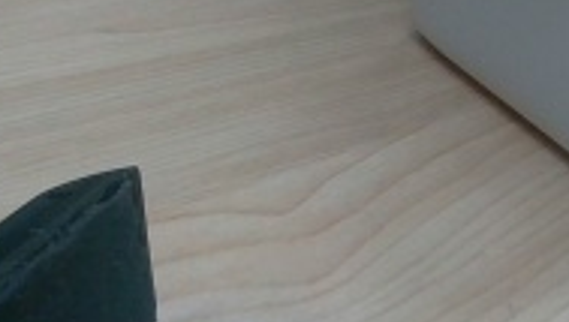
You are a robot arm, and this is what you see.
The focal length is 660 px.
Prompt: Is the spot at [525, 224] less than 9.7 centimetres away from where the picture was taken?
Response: Nope

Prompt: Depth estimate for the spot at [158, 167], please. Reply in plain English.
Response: Roughly 19.9 centimetres.

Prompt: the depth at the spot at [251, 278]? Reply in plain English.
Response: It's about 16.8 centimetres away.

